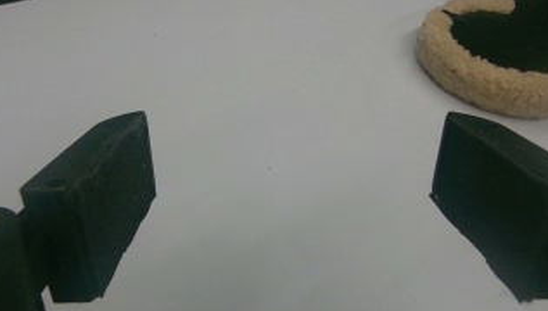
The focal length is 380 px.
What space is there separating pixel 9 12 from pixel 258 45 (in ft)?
0.725

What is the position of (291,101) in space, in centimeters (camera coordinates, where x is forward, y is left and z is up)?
(26.8, -1.2, 3.9)

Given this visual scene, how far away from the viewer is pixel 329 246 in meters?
0.195

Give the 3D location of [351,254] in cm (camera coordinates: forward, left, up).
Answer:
(19.3, -4.0, -5.1)

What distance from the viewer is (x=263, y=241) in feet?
0.639

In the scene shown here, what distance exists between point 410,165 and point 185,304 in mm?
154

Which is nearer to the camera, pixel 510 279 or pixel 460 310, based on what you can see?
pixel 510 279

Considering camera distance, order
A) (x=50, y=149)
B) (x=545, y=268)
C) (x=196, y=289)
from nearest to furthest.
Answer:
(x=545, y=268) < (x=196, y=289) < (x=50, y=149)

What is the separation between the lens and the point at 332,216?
20.7 cm

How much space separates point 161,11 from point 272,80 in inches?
5.46

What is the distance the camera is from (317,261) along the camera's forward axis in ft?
0.620

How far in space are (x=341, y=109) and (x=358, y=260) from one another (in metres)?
0.114

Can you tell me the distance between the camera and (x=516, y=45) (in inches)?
11.23

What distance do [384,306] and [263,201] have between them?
3.19 inches

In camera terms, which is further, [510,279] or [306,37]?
[306,37]

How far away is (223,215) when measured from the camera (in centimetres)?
20.4

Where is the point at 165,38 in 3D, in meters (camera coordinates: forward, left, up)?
(0.311, 0.091, 0.097)

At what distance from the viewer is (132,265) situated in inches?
7.14

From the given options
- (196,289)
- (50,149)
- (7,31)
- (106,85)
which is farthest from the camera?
(7,31)

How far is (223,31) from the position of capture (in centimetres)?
32.3

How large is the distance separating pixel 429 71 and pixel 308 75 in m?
0.093

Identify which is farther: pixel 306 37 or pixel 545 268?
pixel 306 37

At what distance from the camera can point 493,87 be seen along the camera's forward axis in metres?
0.256
